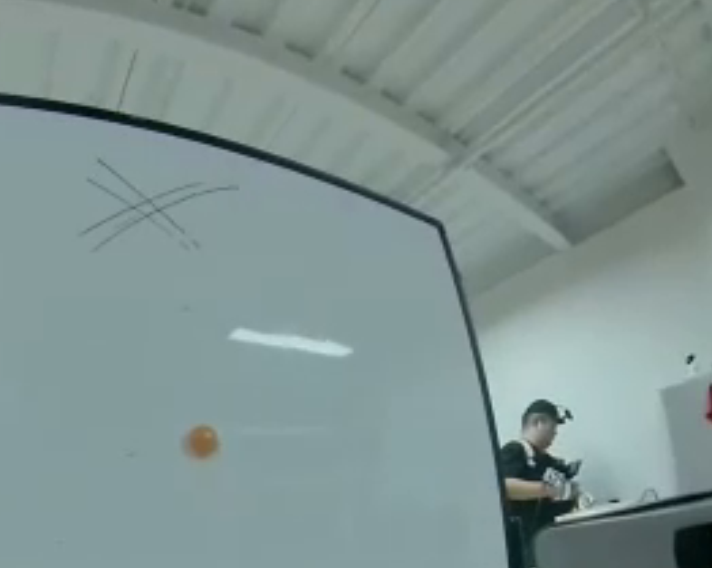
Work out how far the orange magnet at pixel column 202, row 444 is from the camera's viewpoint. 0.348 m
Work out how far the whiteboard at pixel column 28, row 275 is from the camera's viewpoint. 0.319 m
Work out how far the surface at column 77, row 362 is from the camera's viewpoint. 0.309 m
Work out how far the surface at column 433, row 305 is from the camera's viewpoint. 0.736 m
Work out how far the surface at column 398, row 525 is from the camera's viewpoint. 0.460 m
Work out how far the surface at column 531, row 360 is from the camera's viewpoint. 3.681 m
